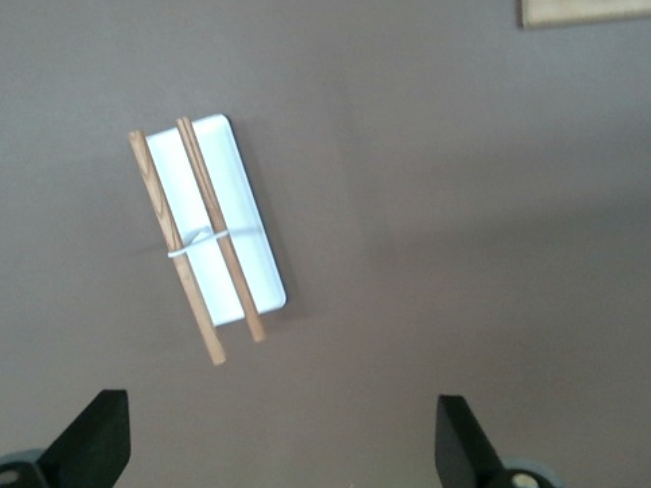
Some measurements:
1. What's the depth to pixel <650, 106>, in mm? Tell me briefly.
The distance between the lens and pixel <650, 106> is 599 millimetres.
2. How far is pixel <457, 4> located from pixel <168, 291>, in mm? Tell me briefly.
Pixel <168, 291> lies at a distance from pixel <457, 4> of about 476 millimetres.
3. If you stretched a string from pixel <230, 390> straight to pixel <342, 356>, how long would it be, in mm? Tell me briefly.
Going straight from pixel <230, 390> to pixel <342, 356> covers 150 millimetres.
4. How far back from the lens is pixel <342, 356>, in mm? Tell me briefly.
The distance from the camera to pixel <342, 356> is 664 millimetres.
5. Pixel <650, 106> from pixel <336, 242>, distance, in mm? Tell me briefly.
Taking depth into account, pixel <650, 106> and pixel <336, 242> are 396 millimetres apart.
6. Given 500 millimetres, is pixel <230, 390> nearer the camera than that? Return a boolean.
false
